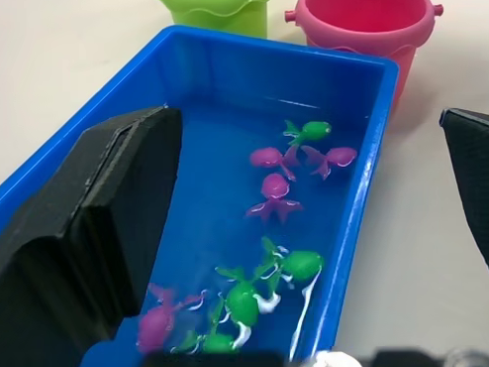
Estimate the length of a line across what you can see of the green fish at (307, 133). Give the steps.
Physical size ≈ 3.8 cm
Endpoints: (284, 132), (328, 134)
Apparent size = √((328 − 284)² + (134 − 132)²) = 44 px
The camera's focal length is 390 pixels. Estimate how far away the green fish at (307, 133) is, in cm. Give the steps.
Depth = focal length × physical size ÷ apparent size = 390 × 3.8 ÷ 44 = 33.7 cm
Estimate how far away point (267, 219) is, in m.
0.271
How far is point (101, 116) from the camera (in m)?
0.267
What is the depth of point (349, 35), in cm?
30.6
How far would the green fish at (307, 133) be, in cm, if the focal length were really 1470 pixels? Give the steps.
Depth = focal length × physical size ÷ apparent size = 1470 × 3.8 ÷ 44 = 127.0 cm
